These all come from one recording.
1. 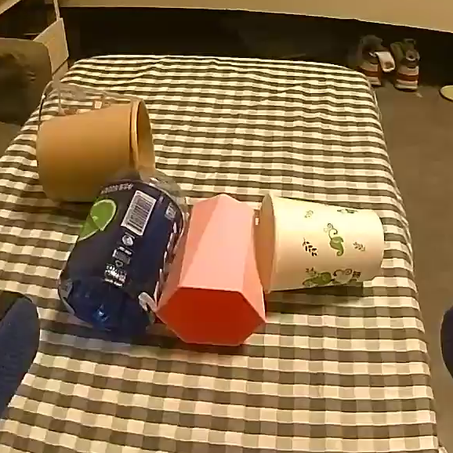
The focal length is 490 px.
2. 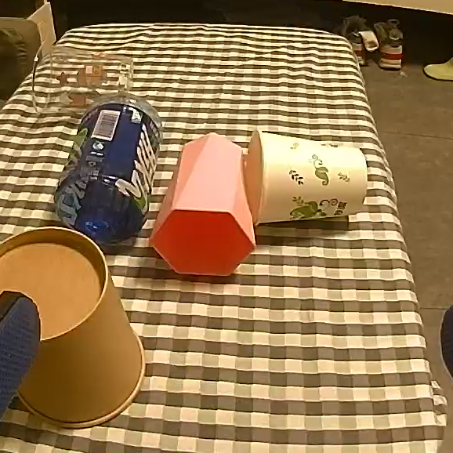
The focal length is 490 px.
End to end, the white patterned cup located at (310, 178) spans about 0.09 meters.
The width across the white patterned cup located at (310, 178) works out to 0.06 meters.
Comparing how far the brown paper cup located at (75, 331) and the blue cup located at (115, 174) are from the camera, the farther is the blue cup.
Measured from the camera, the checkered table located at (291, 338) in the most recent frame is 0.29 meters away.
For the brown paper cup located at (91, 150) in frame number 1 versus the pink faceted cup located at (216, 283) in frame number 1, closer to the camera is the pink faceted cup.
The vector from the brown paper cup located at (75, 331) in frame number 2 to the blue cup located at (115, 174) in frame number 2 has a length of 0.14 meters.
